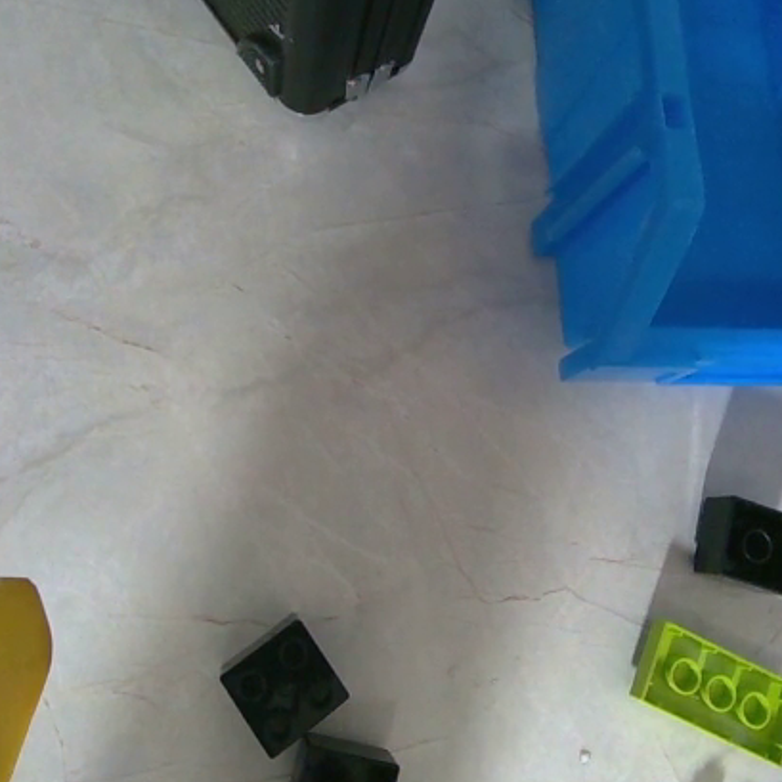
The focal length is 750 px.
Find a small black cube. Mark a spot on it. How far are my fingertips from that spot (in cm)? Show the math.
Where the fingertips would meet: at (421, 619), depth ≈ 9.3 cm
Small black cube: at (331, 763), depth ≈ 24.1 cm
Forward = object depth - fingertip depth = 24.1 - 9.3 = 14.8 cm
Right of the fingertips ≈ -2.8 cm
Down from the fingertips ≈ 10.3 cm
Total distance = √(forward² + right² + down²) = √(14.8² + (-2.8)² + 10.3²) = 18.2 cm
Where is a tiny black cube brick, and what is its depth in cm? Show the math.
Position in the image: (283, 687)
Opposite edges: (255, 646), (312, 727)
Span in the image = √((312 - 255)² + (727 - 646)²) = 99 px
Real span ≈ 3.3 cm
Depth = focal length × real span / span in the image = 750 × 3.3 / 99 = 25.0 cm
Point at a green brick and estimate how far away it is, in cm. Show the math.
Position in the image: (691, 677)
Opposite edges: (701, 728), (736, 655)
Span in the image = √((736 - 701)² + (728 - 655)²) = 81 px
Real span ≈ 3.0 cm
Depth = focal length × real span / span in the image = 750 × 3.0 / 81 = 27.8 cm
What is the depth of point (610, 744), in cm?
28.4
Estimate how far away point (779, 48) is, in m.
0.37
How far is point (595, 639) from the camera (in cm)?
29.3
